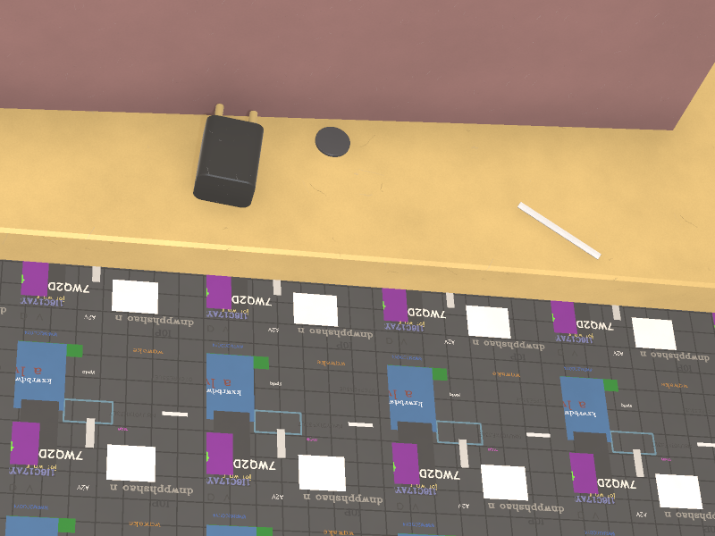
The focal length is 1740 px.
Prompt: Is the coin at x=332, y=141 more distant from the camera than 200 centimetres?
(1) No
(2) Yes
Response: (1) No

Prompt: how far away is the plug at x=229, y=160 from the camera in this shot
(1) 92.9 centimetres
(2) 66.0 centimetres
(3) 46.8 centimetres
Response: (1) 92.9 centimetres

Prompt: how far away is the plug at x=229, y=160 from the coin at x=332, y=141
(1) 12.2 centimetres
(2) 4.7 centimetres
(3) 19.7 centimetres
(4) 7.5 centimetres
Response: (4) 7.5 centimetres

